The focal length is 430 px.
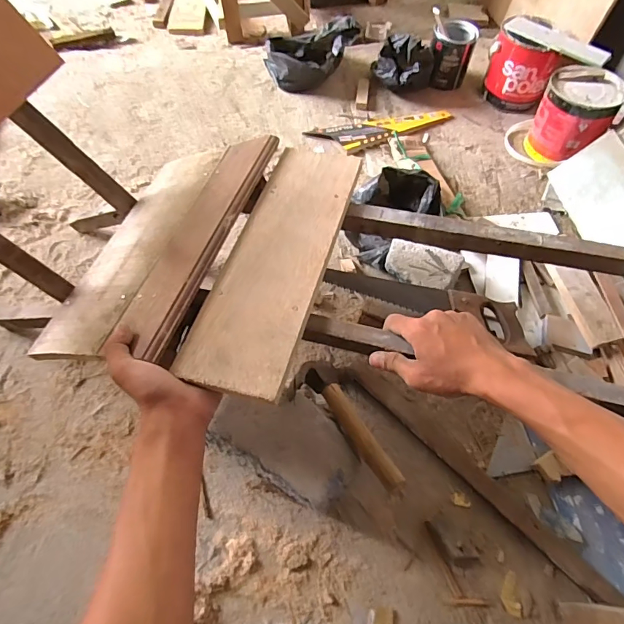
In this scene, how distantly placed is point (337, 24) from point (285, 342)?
911mm

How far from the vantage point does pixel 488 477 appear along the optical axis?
60.6cm

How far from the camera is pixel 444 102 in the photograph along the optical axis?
3.454 feet

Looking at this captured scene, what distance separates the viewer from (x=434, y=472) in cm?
61.9

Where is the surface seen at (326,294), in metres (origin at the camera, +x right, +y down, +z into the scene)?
(0.028, -0.033, 0.773)

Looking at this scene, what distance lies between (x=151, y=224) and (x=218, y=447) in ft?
1.069

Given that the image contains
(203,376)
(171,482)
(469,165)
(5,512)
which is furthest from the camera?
(469,165)

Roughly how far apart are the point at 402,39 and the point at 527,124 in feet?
1.198

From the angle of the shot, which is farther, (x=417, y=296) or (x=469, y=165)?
(x=469, y=165)

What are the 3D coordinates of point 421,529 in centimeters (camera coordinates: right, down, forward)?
(15.3, 29.8, 58.7)

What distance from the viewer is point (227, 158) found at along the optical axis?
61.1cm

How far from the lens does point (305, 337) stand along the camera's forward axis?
1.537 ft

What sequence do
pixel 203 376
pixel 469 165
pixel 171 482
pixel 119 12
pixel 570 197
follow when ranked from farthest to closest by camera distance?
1. pixel 119 12
2. pixel 469 165
3. pixel 570 197
4. pixel 203 376
5. pixel 171 482

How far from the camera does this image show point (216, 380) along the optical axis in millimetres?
423

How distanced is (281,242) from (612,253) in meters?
0.391

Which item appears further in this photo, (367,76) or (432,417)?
(367,76)

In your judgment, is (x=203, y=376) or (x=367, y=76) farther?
(x=367, y=76)

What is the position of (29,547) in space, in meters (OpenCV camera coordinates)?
(-0.359, 0.300, 0.584)

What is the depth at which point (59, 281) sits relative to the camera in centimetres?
59.1

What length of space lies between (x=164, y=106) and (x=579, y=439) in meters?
1.069

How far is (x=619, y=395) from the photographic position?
396mm

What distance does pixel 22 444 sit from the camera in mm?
648

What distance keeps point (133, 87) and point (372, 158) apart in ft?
2.032
